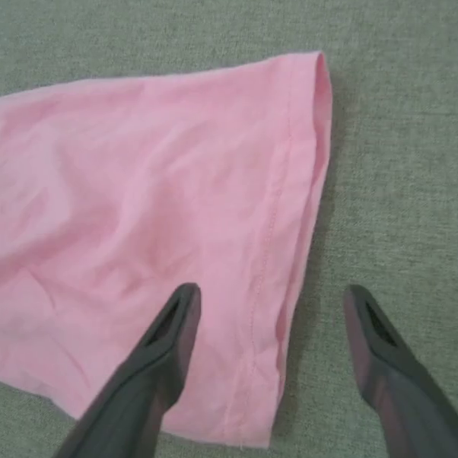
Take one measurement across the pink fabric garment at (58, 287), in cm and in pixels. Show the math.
Real size ≈ 15.8 cm
Edges: (58, 85), (58, 405)
Size in the image = 405 - 85 = 320 px
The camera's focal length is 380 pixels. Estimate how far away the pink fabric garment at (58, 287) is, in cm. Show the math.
Distance = focal length × real size / size in the image = 380 × 15.8 / 320 = 18.8 cm
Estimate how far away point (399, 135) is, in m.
0.162
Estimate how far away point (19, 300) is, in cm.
17.3
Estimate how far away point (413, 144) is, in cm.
15.9
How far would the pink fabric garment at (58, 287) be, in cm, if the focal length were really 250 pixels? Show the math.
Distance = focal length × real size / size in the image = 250 × 15.8 / 320 = 12.3 cm
